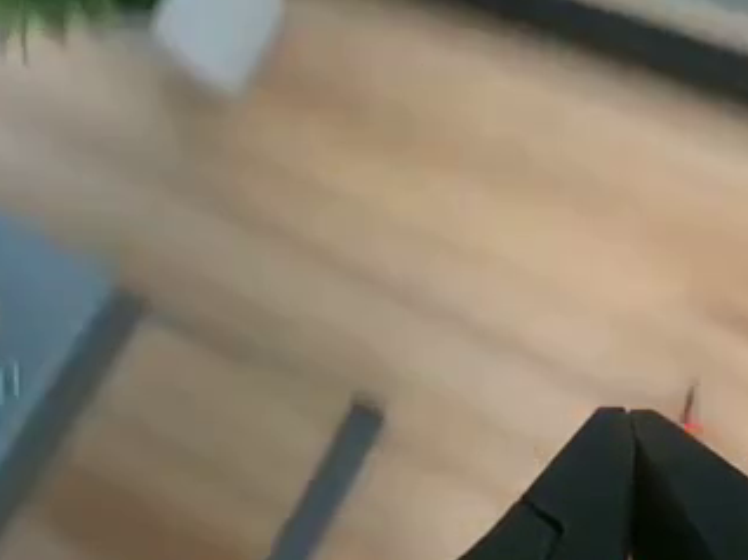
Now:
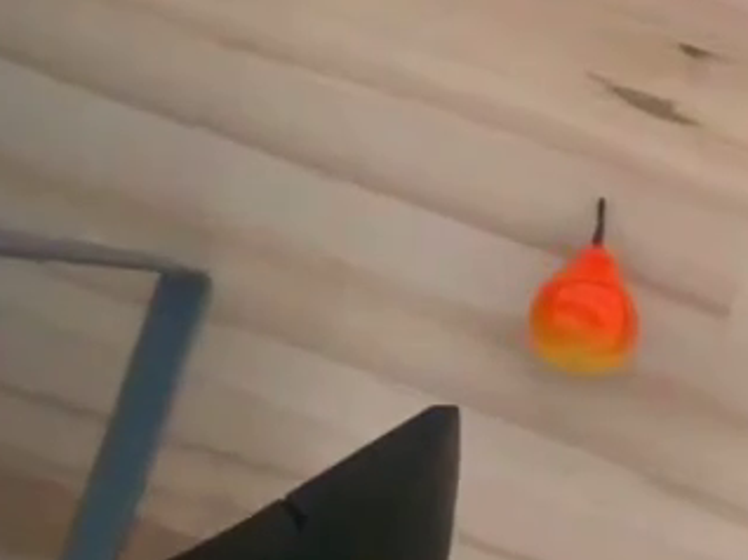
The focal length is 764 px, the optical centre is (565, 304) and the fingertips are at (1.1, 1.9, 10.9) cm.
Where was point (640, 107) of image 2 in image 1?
[726, 321]
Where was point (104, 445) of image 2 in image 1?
[287, 524]
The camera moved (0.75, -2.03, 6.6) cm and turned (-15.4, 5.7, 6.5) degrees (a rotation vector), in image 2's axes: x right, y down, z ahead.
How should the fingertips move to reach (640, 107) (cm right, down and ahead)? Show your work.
In image 1: (726, 321)
Lens distortion: small, but the point shifts too little to triangulate reliably
Estimated depth ≈ 22.2 cm
Right of the camera = (x - centre x) * depth / focal length = (640 - 565) * 22.2 / 764 = 2.2 cm
Down from the camera = (y - centre y) * depth / focal length = (107 - 304) * 22.2 / 764 = -5.7 cm
From the fingertips = (right, down, depth) - fingertips = (2.2, -5.7, 22.2) - (1.1, 1.9, 10.9) = (1.1, -7.6, 11.3) cm
Between the fingers? no
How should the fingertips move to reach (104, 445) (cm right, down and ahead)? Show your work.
In image 1: (287, 524)
Lens distortion: small
Corrected for the turn = (287, 524) rotated by (15.4, -5.7, -6.5) degrees = (228, 351)
Shift in x = 228 - 104 = 124 px
Pixels from centre = 228 - 565 = -337 px
Depth = (focal length * move right - pixels from centre * move ahead) / shift = (764 * 0.75 - (-337) * 6.6) / 124 = (573 - (-2224.2)) / 124 = 2797.2 / 124 = 22.6 cm
Right of the camera = (x - centre x) * depth / focal length = (104 - 565) * 22.6 / 764 = -13.6 cm
Down from the camera = (y - centre y) * depth / focal length = (445 - 304) * 22.6 / 764 = 4.2 cm
From the fingertips = (right, down, depth) - fingertips = (-13.6, 4.2, 22.6) - (1.1, 1.9, 10.9) = (-14.7, 2.3, 11.7) cm
Between the fingers? no
